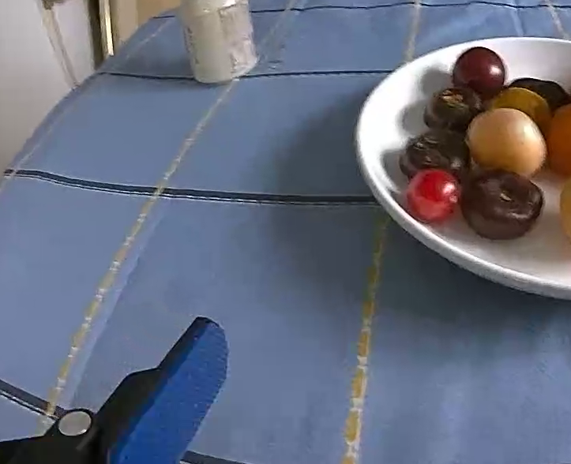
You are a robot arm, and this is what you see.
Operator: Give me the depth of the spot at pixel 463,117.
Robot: Approximately 285 millimetres.
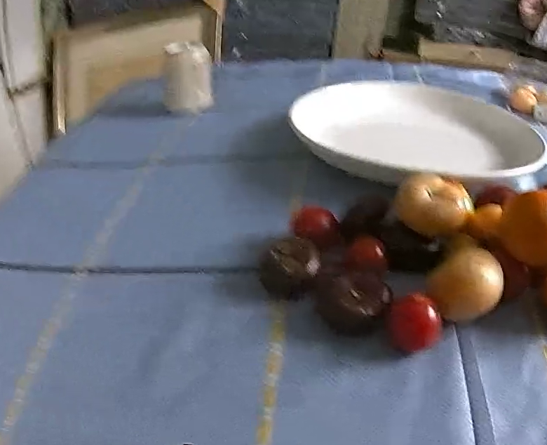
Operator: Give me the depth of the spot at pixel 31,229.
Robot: Approximately 353 millimetres.
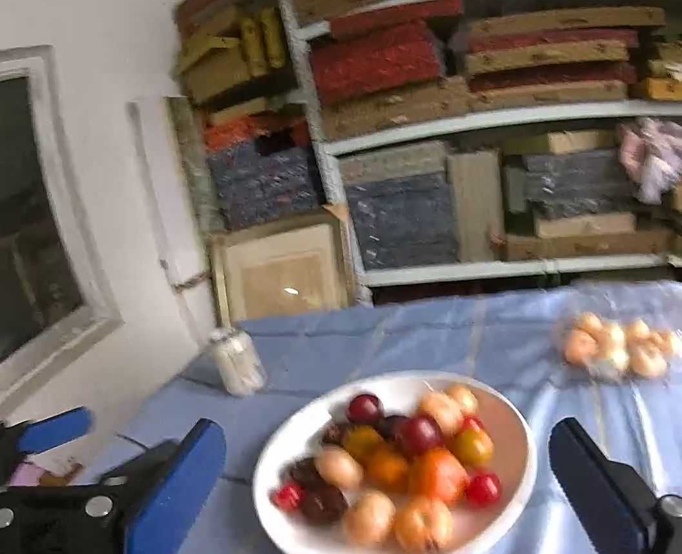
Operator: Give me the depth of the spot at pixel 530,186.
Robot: Approximately 1193 millimetres.
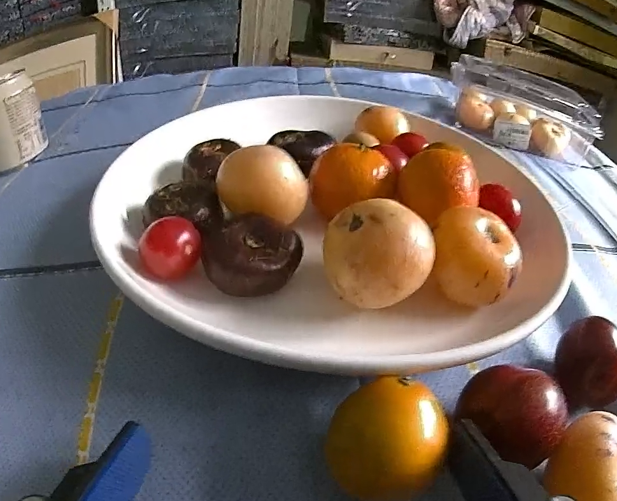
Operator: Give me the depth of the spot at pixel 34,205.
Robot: Approximately 239 millimetres.
